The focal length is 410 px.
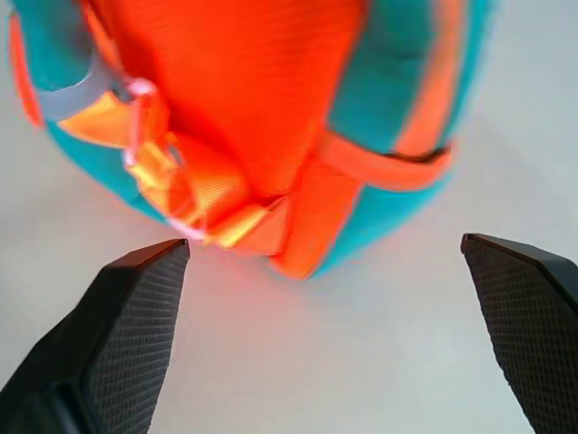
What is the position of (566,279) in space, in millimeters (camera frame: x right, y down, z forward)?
(49, 11, 70)

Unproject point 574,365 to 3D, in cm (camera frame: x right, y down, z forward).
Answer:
(4.6, 2.4, 6.4)

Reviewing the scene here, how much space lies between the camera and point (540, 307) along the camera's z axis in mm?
72

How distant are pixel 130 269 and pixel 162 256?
11 millimetres

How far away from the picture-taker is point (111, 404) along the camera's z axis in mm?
64

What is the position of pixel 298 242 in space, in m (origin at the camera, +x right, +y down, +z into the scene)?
(0.004, 0.010, 0.157)

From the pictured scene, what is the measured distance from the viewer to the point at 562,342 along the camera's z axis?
0.07 meters

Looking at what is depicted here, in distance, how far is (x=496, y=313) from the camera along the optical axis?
0.289 feet

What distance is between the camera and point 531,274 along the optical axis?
0.07 meters

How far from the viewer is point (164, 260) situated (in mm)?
89

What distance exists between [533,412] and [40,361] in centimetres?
8.4

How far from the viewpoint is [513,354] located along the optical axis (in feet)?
0.27

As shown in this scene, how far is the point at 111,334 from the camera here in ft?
0.21

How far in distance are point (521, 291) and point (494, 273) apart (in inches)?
0.45

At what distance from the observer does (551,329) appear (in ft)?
0.23

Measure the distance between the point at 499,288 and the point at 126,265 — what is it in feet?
0.26
